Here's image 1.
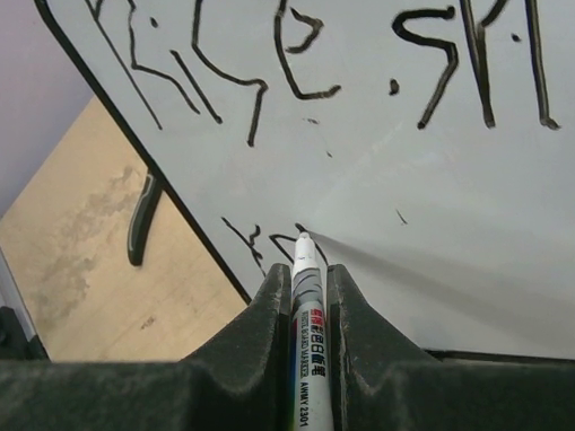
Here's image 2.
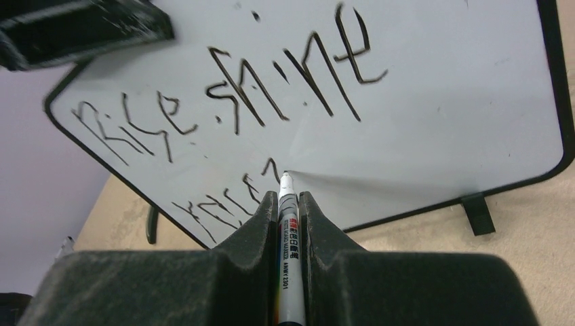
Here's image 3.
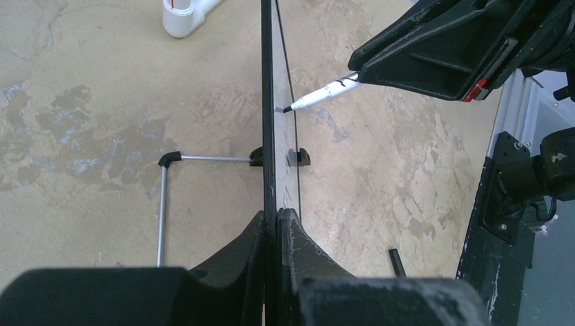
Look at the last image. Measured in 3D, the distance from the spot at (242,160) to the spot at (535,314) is forty-eight centimetres.
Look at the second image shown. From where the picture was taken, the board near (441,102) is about sixteen centimetres away.
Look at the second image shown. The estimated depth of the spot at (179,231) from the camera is forty-one centimetres.
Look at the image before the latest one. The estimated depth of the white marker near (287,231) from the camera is eleven centimetres.
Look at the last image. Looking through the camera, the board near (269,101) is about fourteen centimetres away.
